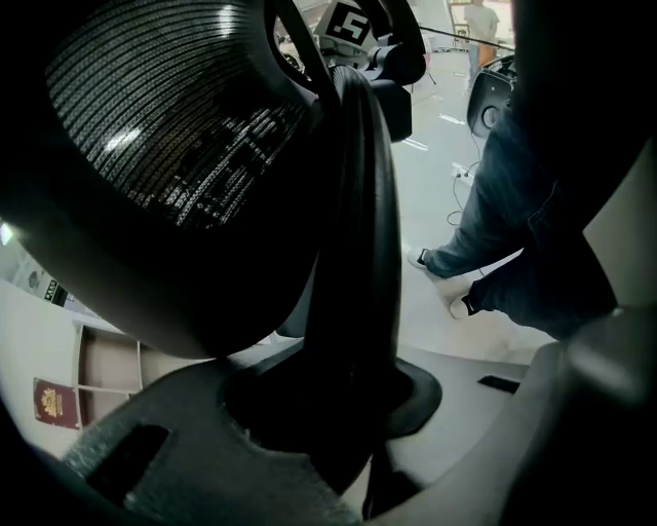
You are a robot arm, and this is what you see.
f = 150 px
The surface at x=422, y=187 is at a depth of 107 centimeters.
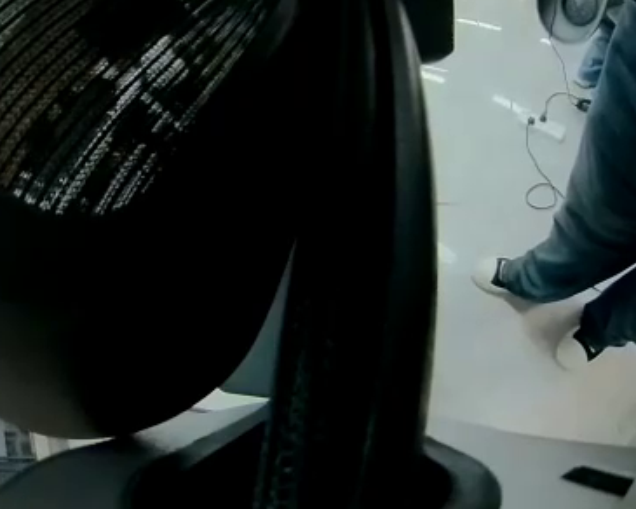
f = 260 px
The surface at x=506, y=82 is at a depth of 114 centimeters.
